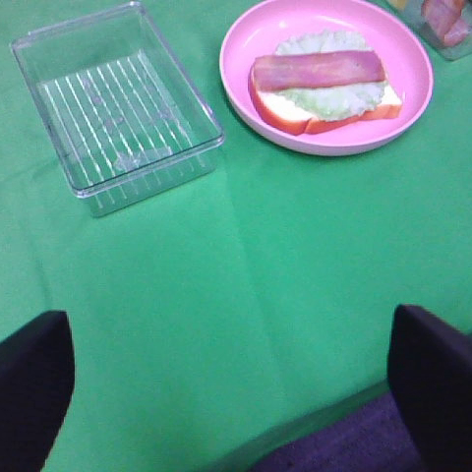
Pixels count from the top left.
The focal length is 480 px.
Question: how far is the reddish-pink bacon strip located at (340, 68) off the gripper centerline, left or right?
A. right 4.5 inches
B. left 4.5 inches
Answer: A.

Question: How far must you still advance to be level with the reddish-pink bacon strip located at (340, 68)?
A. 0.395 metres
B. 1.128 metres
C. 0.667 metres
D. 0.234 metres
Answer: A.

